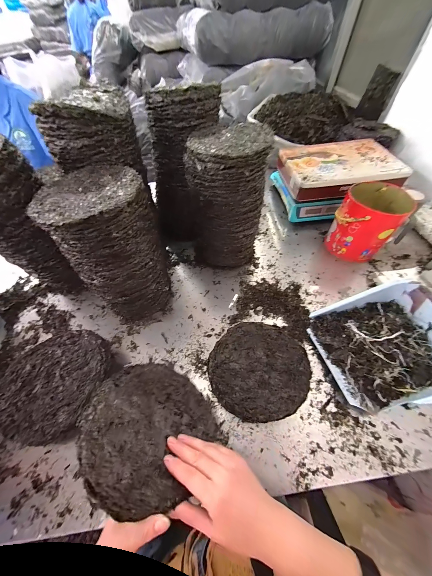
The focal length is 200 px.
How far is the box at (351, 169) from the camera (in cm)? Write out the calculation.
Edges: (282, 178), (406, 164)
Actual span ≈ 46.7 cm
Span in pixels = √((406 − 282)² + (178 − 164)²) = 125 px
Depth = focal length × actual span / span in pixels = 200 × 46.7 / 125 = 74.7 cm
